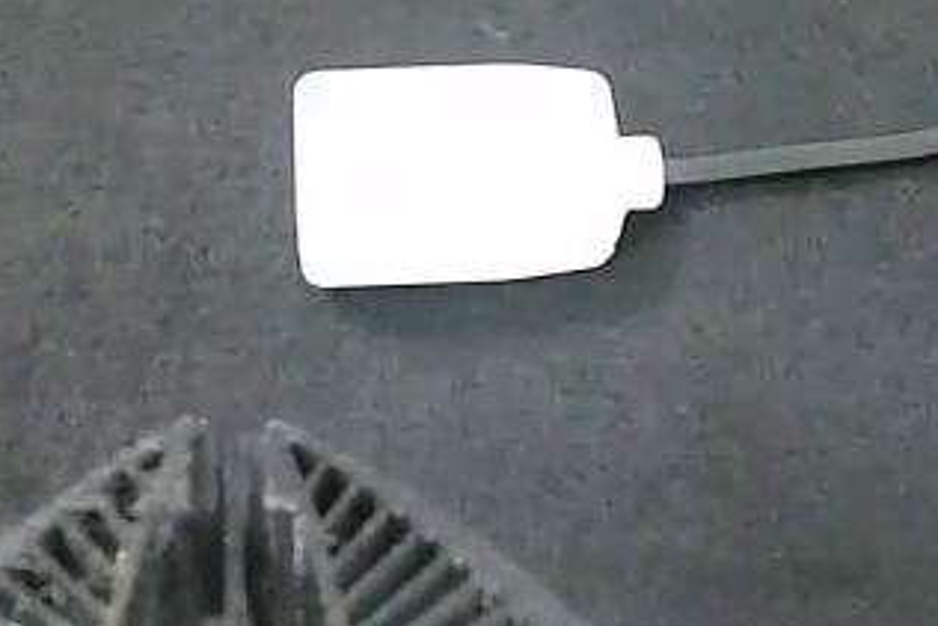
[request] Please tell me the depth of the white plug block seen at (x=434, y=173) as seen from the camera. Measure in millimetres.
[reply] 197 mm
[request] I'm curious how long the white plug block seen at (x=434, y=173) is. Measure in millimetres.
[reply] 54 mm
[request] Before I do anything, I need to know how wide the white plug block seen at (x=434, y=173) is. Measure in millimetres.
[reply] 32 mm
